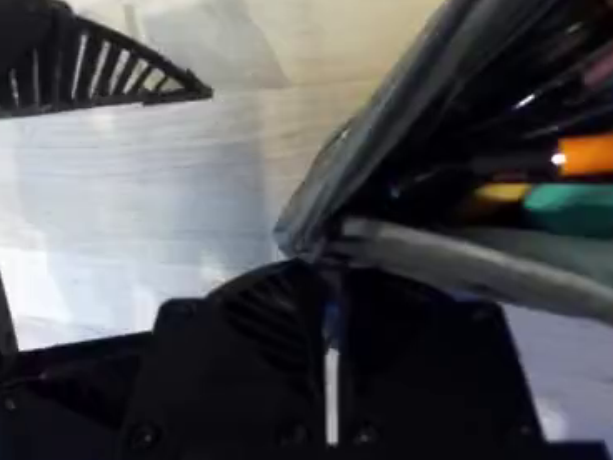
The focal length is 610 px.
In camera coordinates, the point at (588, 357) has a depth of 23 centimeters.
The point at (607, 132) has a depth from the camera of 19 centimeters.
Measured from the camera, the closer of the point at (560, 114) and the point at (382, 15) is the point at (560, 114).
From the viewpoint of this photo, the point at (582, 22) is 19 centimeters away.
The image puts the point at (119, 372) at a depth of 24 centimeters.
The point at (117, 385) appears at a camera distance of 24 centimeters.
